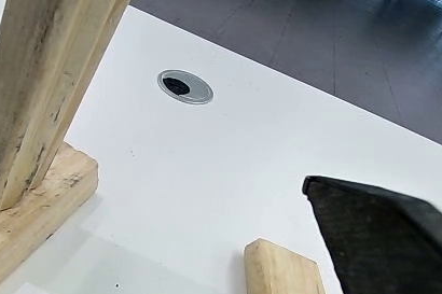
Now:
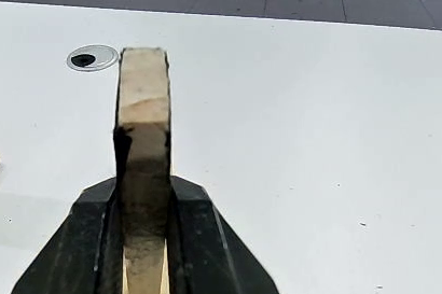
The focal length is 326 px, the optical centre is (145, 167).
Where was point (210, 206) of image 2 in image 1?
on the gripper
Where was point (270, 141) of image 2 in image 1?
hidden
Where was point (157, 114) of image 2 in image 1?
moved
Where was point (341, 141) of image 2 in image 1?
out of view
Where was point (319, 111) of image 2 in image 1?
hidden
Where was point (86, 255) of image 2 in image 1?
on the gripper
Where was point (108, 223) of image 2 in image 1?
on the gripper
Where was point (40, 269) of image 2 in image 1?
on the gripper
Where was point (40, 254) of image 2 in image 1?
on the gripper
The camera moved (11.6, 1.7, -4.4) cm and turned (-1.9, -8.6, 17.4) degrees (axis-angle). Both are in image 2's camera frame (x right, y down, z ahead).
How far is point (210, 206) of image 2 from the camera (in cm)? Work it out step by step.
Same point in image 1: it moves with the camera, so can't triangulate
Depth by eye ≈ 7.8 cm
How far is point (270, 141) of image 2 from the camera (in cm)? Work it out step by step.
Same point in image 1: hidden, so can't triangulate
Depth by eye ≈ 23.7 cm
